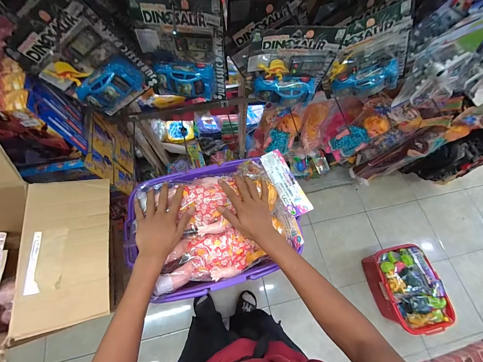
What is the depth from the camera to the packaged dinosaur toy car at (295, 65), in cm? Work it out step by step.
Edge pixels: (248, 53), (337, 53)
Real size across the view ~ 21.0 cm
Size in the image = 337 - 248 = 89 px
Focal length ~ 220 px
Distance from the camera = focal length * real size / size in the image = 220 * 21.0 / 89 = 51.9 cm
